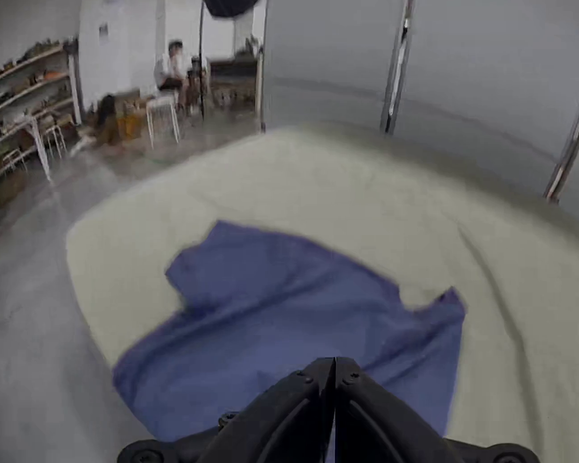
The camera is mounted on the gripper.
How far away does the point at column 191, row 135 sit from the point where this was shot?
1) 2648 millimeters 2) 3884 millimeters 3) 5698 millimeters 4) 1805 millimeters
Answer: 1) 2648 millimeters
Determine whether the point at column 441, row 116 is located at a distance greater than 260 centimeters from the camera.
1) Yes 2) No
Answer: 2) No
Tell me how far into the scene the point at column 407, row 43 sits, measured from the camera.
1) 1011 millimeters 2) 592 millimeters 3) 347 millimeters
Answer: 1) 1011 millimeters
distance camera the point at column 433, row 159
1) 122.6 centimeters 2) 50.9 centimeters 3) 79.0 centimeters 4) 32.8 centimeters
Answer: 3) 79.0 centimeters
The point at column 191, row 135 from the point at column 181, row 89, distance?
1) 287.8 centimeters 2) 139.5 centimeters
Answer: 2) 139.5 centimeters
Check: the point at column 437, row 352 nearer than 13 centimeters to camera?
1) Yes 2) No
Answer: 2) No
